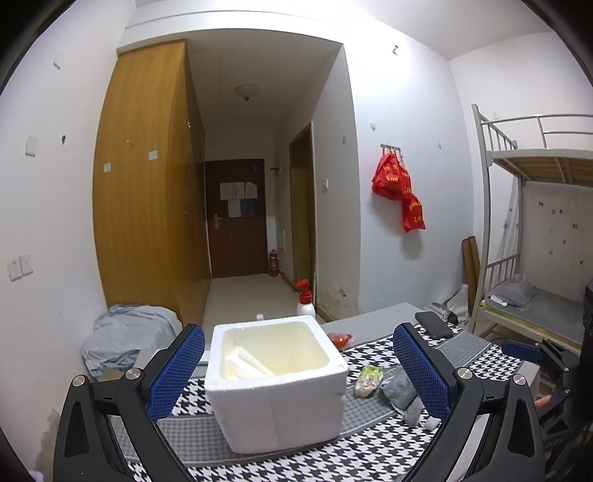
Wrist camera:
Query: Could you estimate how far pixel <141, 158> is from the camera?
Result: Roughly 110.5 cm.
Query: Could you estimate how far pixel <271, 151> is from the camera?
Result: Roughly 376.1 cm.
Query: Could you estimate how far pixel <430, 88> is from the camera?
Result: Roughly 153.9 cm.
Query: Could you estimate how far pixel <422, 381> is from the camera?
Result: Roughly 7.4 cm.
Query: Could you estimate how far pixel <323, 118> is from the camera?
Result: Roughly 183.0 cm.
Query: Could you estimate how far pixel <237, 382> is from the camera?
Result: Roughly 23.4 cm.
